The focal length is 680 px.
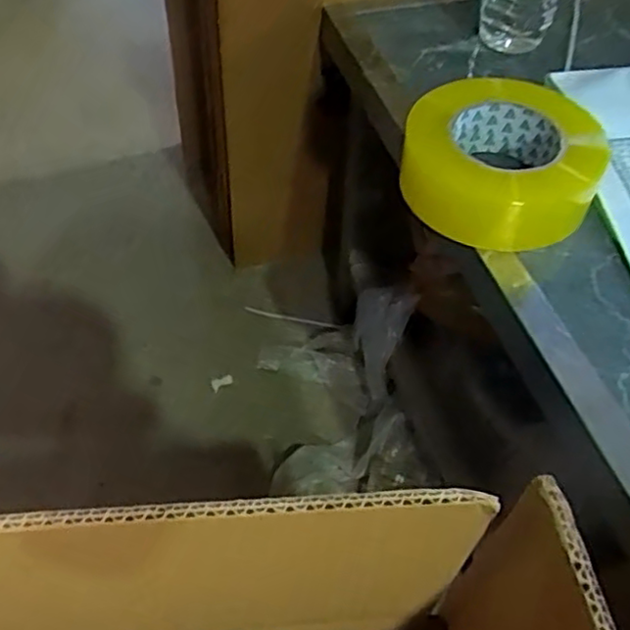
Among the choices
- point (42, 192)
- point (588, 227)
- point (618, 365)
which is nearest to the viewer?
point (618, 365)

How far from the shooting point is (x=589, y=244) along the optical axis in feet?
1.56

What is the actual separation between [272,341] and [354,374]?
130 mm

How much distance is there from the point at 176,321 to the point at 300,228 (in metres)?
0.23

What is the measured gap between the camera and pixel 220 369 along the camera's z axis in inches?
37.10

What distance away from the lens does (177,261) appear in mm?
1073

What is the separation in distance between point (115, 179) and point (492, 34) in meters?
0.77

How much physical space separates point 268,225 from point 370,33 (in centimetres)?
43.9

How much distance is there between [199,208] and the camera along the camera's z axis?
1.13 metres

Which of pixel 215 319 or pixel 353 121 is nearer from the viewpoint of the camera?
pixel 353 121

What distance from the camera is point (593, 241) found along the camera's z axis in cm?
47.7

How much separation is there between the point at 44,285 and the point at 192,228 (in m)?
0.25

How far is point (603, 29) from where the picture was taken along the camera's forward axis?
64.8cm

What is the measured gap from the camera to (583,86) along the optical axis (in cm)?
54.3

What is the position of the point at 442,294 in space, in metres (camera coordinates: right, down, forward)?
(0.133, -0.021, 0.704)

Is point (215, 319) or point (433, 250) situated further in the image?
point (215, 319)

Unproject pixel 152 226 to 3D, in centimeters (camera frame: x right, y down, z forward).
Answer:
(-26.6, -14.4, 110.5)

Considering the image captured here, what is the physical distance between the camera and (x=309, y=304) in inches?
42.44

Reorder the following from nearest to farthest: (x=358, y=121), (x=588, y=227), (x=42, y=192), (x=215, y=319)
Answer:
(x=588, y=227) → (x=358, y=121) → (x=215, y=319) → (x=42, y=192)

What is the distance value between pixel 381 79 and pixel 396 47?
92 mm

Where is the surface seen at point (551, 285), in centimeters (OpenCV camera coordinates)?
(16.0, -2.0, 45.9)

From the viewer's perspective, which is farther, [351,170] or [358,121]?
[351,170]

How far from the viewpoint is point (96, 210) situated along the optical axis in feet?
3.77
